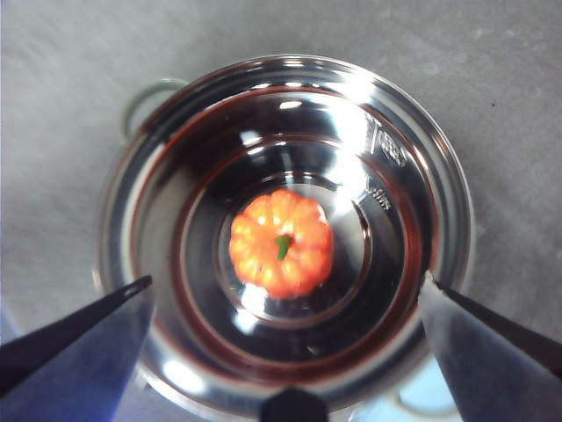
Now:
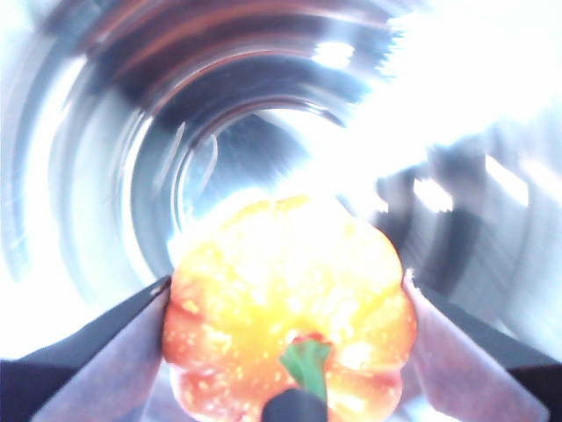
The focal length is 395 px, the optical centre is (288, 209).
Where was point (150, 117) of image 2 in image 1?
[206, 190]
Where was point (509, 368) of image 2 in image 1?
on the gripper
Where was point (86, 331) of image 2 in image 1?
on the gripper
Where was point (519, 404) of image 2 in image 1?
on the gripper
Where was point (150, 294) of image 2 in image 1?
on the gripper
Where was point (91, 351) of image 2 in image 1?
on the gripper
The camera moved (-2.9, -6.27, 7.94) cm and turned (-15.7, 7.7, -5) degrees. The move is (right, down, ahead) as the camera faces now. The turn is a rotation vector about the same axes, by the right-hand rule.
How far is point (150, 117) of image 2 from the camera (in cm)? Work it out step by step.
Match in image 1: (206, 190)
Lens distortion: small
Corrected for the turn = (206, 190) rotated by (15.7, -7.7, 5) degrees = (149, 64)
Parallax in y = 64 - 117 = -53 px
Pixels from centre = 64 - 209 = -145 px
Depth = (focal length * move down - pixels from centre * move ahead) / parallax = (395 * (-6.27) - (-145) * 7.94) / (-53) = (-2476.65 - (-1151.3)) / (-53) = -1325.35 / (-53) = 25.0 cm
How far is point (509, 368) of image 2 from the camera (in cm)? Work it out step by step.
Match in image 1: it moves with the camera, so can't triangulate
Depth by eye ~ 7.9 cm
